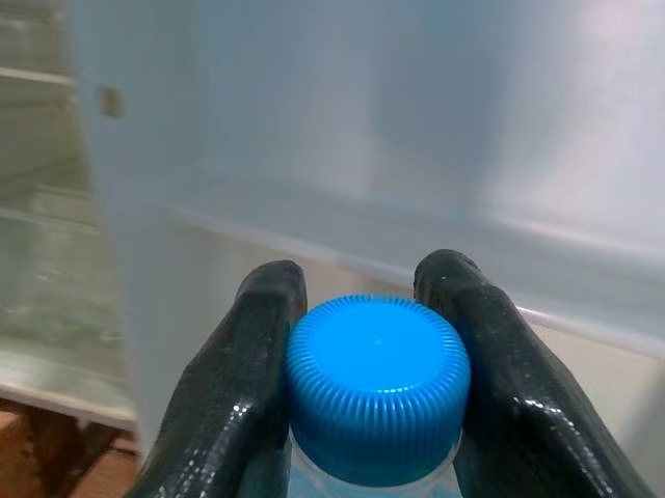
I need the actual distance from the point at (277, 289) to the point at (276, 378), not the on-screen one. A rough figure will do.
Answer:
About 2 centimetres.
I need the actual distance from the point at (435, 329) to the point at (387, 471), not the on-screen one. A rough figure will do.
Answer:
About 2 centimetres.
I need the actual distance from the point at (487, 321) to the point at (311, 451), not the on-screen one. A rough figure will do.
Answer:
About 3 centimetres.
The point at (276, 378) closer than 14 centimetres to the lens?
Answer:
Yes.
The point at (277, 289) is how far from the camera? A rough figure will do.
Answer:
About 8 centimetres.
